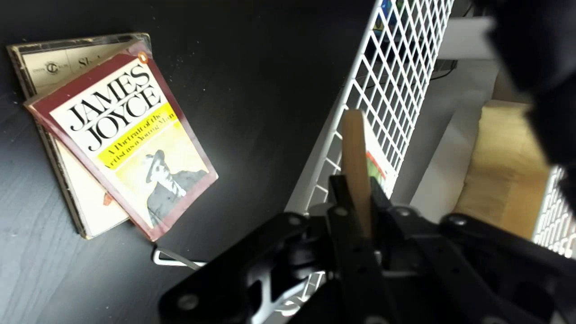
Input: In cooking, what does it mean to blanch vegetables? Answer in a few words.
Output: Boil briefly, then chill quickly
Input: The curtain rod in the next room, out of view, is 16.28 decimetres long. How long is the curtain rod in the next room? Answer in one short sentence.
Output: The curtain rod is 16.28 decimetres long.
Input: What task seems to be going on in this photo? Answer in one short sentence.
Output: A gripper seems to be handling books near a white wire rack.
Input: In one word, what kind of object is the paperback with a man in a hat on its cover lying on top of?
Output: Book
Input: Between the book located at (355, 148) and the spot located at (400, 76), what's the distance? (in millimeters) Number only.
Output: 314
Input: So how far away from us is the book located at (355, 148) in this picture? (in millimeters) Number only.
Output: 161
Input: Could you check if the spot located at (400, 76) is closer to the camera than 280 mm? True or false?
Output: False.
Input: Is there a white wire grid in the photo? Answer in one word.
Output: Yes
